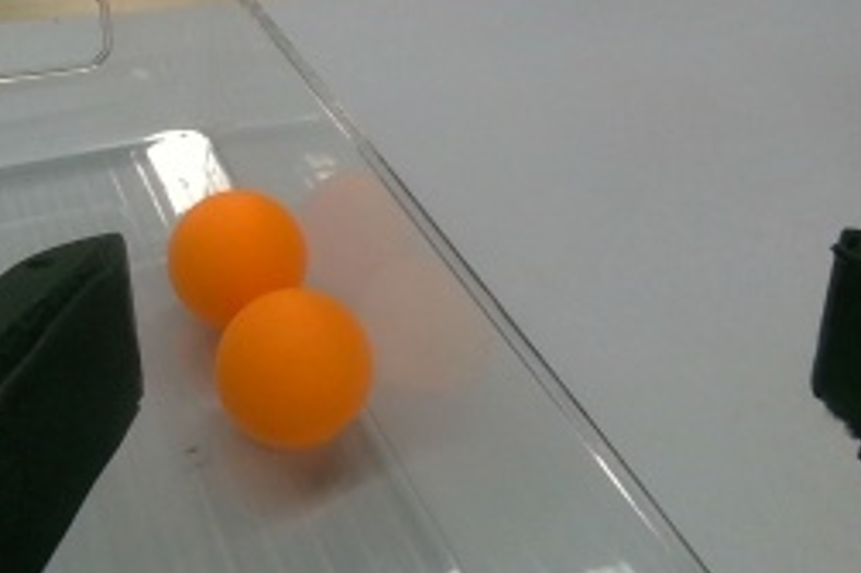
Query: What gripper opening do I need for the orange ball near <293, 361>? Reply in plain English.
Result: The orange ball near <293, 361>: about 1.5 inches.
